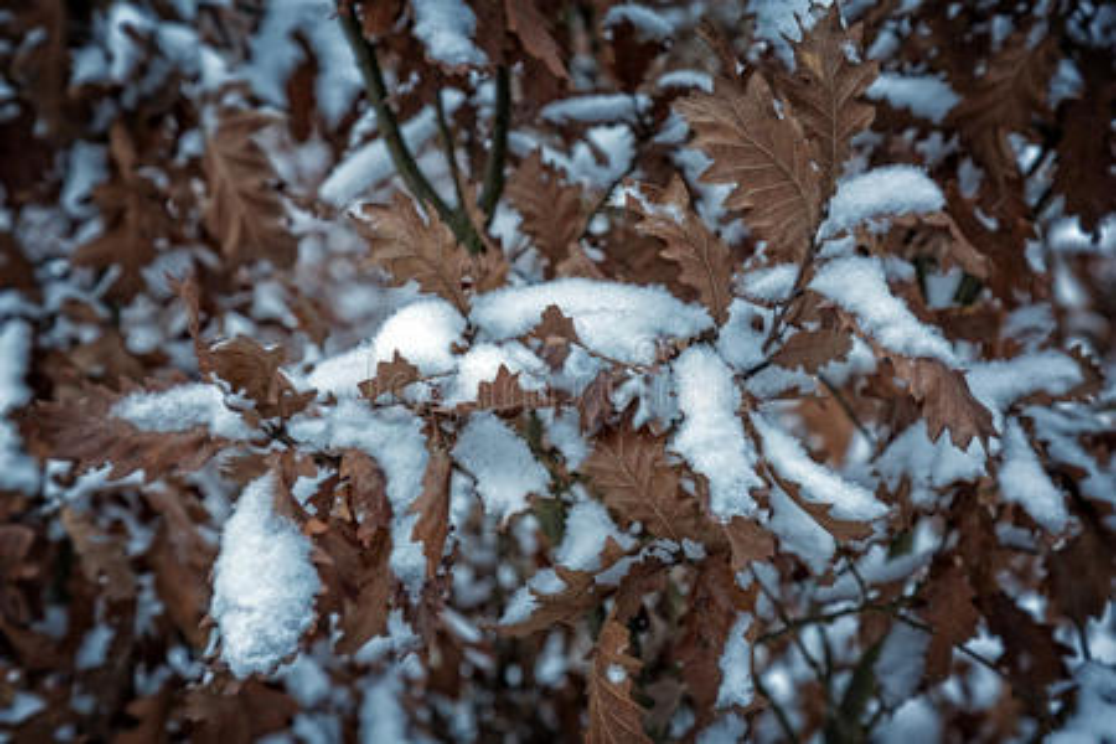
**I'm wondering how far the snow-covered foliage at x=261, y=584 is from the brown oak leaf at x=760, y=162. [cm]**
26.7 cm

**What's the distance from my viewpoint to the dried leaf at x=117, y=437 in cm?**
52.9 cm

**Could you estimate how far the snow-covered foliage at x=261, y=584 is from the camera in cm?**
50.0 cm

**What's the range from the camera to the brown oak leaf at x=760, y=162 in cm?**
47.0 cm

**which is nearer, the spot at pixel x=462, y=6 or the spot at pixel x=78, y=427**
the spot at pixel x=78, y=427

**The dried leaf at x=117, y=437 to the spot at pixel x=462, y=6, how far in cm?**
28.2 cm

